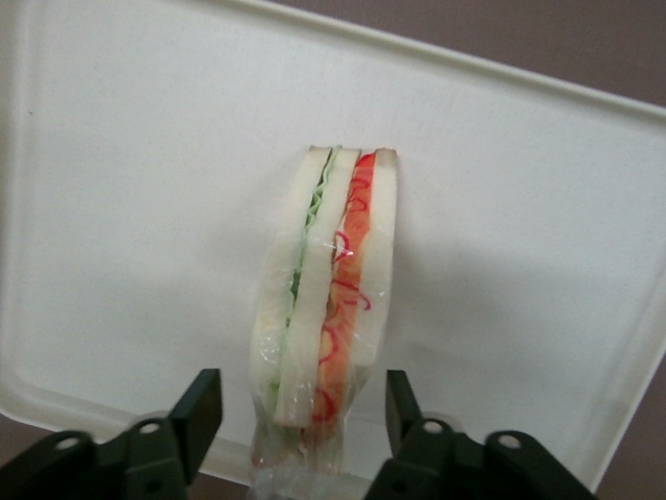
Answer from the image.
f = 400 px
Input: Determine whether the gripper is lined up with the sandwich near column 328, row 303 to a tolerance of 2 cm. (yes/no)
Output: No.
